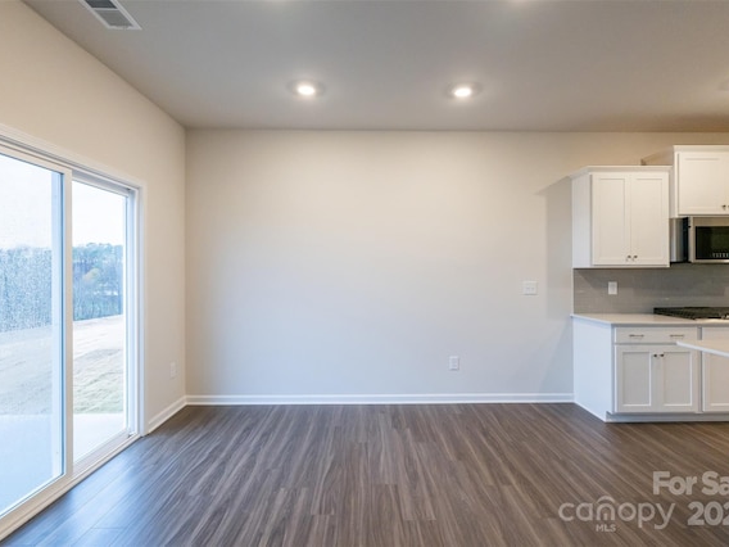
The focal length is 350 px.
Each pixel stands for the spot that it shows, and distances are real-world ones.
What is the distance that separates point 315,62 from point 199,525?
2.87m

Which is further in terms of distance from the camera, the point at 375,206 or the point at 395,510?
the point at 375,206

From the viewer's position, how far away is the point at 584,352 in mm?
3343

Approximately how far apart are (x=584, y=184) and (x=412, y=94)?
1.91 m

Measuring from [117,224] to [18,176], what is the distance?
85 centimetres

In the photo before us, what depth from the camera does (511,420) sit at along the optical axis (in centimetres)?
312

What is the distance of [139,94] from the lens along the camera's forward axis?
2.86 m

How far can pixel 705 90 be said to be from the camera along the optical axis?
8.70 feet

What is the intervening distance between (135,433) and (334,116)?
316 cm

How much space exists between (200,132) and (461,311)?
321 cm

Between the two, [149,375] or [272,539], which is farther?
[149,375]

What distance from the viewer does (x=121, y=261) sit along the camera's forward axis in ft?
9.38

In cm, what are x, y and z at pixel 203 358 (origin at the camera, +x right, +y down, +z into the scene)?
(-162, 86, 357)

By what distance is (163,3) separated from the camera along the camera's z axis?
1.89 meters

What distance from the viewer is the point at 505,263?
3.54 meters

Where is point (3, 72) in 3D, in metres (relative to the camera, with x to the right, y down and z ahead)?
(-1.81, -1.01, 1.81)

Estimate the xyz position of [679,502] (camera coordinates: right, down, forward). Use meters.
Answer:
(1.86, 1.35, 1.99)

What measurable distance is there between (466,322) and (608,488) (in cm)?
172

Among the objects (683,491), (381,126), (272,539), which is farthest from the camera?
(381,126)

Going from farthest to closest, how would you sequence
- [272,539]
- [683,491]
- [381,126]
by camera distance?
[381,126] → [683,491] → [272,539]

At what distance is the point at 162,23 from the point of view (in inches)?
80.5

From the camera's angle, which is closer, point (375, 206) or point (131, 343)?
point (131, 343)

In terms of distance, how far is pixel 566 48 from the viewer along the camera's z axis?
2.17 meters
